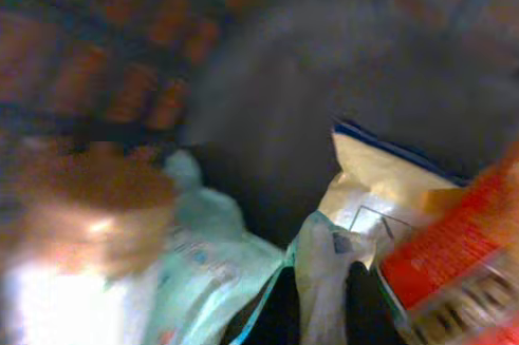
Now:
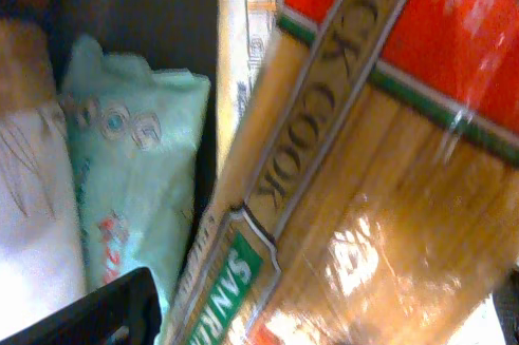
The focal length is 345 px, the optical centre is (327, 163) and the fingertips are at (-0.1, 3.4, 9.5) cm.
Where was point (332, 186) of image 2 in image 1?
out of view
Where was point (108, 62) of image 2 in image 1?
[205, 195]
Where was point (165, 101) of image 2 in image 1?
[247, 255]
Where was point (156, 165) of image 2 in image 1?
[224, 303]
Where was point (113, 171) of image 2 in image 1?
[185, 296]
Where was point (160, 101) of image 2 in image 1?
[243, 255]
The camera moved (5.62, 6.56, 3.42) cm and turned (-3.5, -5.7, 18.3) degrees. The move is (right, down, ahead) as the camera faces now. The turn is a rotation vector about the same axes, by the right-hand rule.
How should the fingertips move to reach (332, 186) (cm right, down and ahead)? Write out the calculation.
Match in image 1: out of view, so can't triangulate
Estimated depth ≈ 7.6 cm
Right of the camera = (x - centre x) · depth / focal length = (332 - 327) · 7.6 / 345 = 0.1 cm
Down from the camera = (y - centre y) · depth / focal length = (186 - 163) · 7.6 / 345 = 0.5 cm
Offset = (right, down, depth) - fingertips = (0.1, 0.5, 7.6) - (-0.1, 3.4, 9.5) = (0.2, -2.9, -1.9) cm
Is that point where the fingertips would close? no
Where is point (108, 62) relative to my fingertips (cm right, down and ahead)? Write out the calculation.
Match in image 1: (205, 195)
Lens distortion: small
Without the rotation = (205, 195) rotated by (3.5, 5.7, -18.3) degrees = (255, 204)
Disparity in x = 255 - 108 = 147 px
Pixels from centre = 255 - 327 = -72 px
Depth = (focal length · move right - pixels from centre · move ahead) / disparity = (345 · 5.62 - (-72) · 3.42) / 147 = (1938.9 - (-246.24)) / 147 = 2185.14 / 147 = 14.9 cm
Right of the camera = (x - centre x) · depth / focal length = (108 - 327) · 14.9 / 345 = -9.5 cm
Down from the camera = (y - centre y) · depth / focal length = (62 - 163) · 14.9 / 345 = -4.4 cm
Offset = (right, down, depth) - fingertips = (-9.5, -4.4, 14.9) - (-0.1, 3.4, 9.5) = (-9.4, -7.8, 5.4) cm
Is that point where the fingertips would close? no
